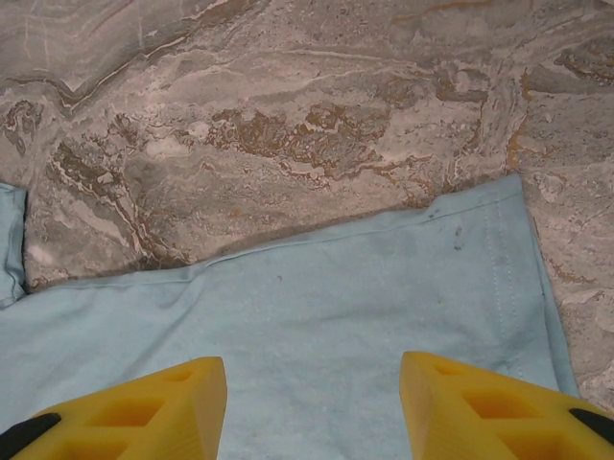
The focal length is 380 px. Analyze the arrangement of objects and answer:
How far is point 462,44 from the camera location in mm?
193

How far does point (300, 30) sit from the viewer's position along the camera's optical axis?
0.749ft

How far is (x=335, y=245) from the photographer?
21.7 centimetres

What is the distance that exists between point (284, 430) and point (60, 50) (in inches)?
13.63

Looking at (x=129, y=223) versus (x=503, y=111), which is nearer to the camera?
(x=503, y=111)

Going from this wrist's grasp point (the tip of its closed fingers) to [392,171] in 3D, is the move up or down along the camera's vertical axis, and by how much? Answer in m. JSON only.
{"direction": "up", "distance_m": 0.068}

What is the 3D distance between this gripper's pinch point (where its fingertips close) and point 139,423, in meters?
0.040

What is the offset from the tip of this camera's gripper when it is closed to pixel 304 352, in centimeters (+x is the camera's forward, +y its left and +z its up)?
(12.9, 0.3, -3.7)

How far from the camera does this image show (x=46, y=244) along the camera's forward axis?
1.026 ft

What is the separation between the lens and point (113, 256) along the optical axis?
0.929 ft

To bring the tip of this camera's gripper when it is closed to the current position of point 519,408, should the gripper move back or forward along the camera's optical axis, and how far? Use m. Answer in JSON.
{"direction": "back", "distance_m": 0.026}

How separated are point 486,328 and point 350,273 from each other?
0.245 feet

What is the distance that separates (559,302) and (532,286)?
0.013 metres

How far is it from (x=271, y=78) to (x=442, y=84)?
103mm

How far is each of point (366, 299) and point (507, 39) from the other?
152 millimetres

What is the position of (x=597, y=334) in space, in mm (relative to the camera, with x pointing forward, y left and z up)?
(169, -132, -48)

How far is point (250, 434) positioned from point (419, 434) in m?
0.187

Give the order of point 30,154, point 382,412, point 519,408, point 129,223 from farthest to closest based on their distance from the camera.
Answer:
point 30,154, point 129,223, point 382,412, point 519,408

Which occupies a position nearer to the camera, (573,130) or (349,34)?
(573,130)

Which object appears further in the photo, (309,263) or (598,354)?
(309,263)

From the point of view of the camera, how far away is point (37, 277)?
1.037ft

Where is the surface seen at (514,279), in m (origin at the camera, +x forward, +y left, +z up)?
(0.182, -0.101, -0.024)

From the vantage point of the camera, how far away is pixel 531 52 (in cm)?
18.1

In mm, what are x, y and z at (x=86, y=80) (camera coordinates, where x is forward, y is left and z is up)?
(299, 179, 121)

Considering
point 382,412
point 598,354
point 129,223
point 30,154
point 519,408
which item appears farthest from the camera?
point 30,154

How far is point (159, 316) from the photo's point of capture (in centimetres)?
26.5

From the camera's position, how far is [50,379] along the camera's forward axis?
0.307 meters
